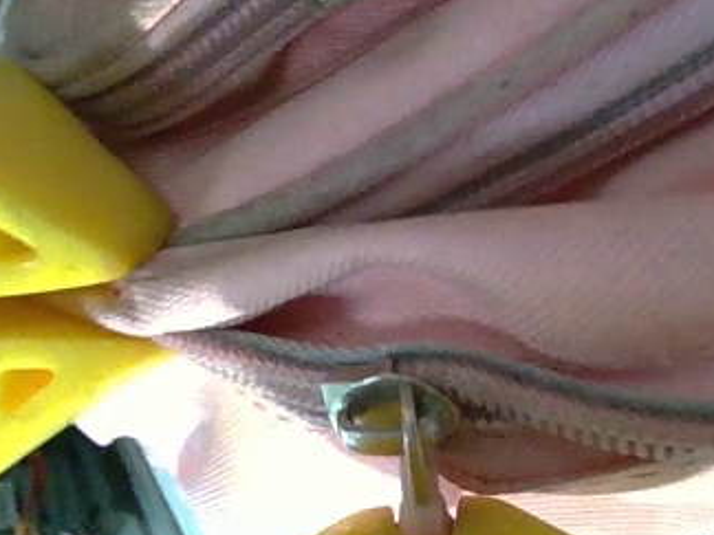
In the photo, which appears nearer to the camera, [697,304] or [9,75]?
[697,304]

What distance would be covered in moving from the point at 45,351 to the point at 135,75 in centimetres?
3.8

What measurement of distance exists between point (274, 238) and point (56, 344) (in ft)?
0.090

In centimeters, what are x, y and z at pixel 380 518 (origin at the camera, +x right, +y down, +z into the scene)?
(0.2, 2.5, 8.7)

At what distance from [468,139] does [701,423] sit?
41 mm

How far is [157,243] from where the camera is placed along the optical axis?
0.107 m

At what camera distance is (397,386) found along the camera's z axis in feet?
0.318

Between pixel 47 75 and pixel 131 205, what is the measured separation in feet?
0.081

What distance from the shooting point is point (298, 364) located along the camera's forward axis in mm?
100

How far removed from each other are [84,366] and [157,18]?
0.044 metres

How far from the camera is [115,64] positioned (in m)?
0.114

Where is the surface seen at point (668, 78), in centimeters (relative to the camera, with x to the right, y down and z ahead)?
(3.5, -2.1, 9.4)

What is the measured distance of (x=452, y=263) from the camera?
0.094 m

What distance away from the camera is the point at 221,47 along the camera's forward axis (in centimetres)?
11.0

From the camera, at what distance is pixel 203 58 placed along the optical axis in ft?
0.367

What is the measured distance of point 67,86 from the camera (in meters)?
0.117

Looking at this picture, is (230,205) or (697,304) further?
(230,205)

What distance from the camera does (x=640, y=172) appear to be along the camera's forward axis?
0.103 meters

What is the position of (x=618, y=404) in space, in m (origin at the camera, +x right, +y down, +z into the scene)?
(0.028, 0.014, 0.091)

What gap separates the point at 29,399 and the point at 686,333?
0.073 m
